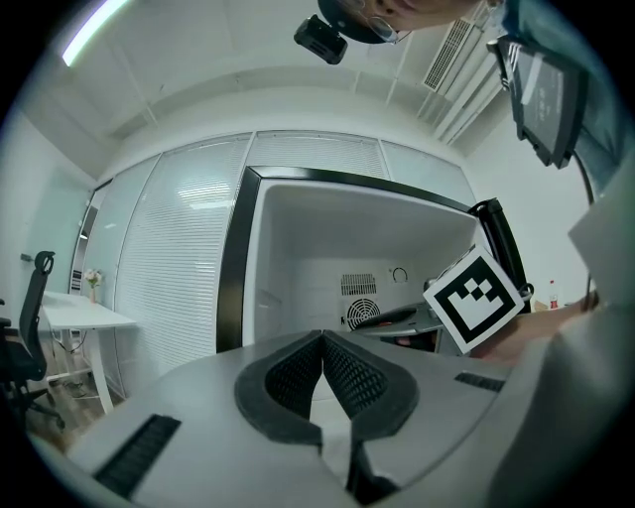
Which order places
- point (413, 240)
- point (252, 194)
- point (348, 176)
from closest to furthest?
point (252, 194) → point (348, 176) → point (413, 240)

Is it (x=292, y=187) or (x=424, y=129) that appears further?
(x=424, y=129)

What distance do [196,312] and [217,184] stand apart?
33.27 inches

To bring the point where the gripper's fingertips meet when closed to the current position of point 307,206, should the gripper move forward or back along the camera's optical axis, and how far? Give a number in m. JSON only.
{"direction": "forward", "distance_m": 0.060}

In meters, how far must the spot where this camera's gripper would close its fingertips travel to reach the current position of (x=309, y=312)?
0.217

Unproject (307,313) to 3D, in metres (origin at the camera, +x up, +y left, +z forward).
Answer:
(-0.130, 0.030, 0.310)

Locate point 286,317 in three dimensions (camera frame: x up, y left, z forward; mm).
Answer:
(-137, 73, 297)

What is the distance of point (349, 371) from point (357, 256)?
0.289m

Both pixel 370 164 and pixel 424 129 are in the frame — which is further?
pixel 424 129

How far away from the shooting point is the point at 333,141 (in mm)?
1078

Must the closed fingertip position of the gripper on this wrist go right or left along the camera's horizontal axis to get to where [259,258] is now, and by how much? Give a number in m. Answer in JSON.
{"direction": "left", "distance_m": 0.060}

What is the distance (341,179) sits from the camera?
15.9 cm

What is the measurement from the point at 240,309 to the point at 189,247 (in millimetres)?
993

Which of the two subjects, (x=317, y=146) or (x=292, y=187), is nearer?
(x=292, y=187)

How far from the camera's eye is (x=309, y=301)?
31.9cm

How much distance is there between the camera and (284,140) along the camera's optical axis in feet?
3.396

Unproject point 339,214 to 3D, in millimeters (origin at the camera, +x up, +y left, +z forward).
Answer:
(50, -25, 190)

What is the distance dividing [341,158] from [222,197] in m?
0.903

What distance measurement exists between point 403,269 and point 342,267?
175 millimetres

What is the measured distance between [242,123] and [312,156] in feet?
2.827

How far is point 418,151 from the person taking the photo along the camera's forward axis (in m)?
1.174

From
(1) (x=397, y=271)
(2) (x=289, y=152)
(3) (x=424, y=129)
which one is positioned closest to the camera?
(1) (x=397, y=271)

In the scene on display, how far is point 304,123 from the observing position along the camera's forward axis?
43.37 inches

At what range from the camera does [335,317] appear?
31.4cm

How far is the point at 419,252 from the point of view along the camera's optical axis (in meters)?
0.333

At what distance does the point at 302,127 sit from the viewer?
108.3 centimetres

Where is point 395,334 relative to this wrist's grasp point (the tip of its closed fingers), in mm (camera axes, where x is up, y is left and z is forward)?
(-33, -71, 27)
